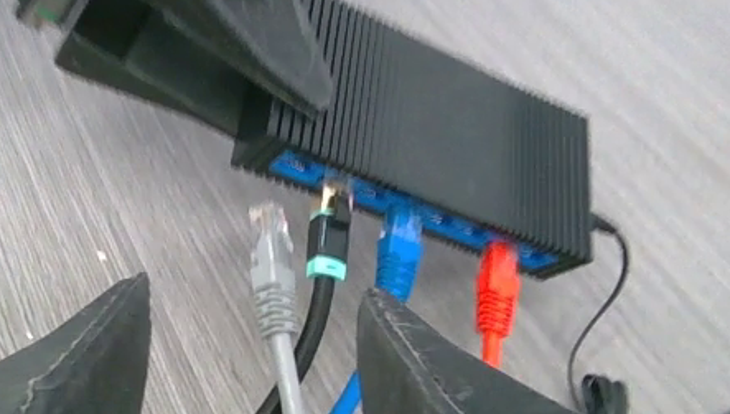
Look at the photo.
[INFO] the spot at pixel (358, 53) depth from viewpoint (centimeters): 25.5
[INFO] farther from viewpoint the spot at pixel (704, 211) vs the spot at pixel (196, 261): spot at pixel (704, 211)
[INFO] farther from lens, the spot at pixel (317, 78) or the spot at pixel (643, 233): spot at pixel (643, 233)
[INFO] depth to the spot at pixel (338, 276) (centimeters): 23.2
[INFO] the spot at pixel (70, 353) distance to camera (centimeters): 9.6
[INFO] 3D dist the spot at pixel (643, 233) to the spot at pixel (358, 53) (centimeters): 20.0
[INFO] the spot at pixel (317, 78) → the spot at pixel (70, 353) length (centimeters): 15.1
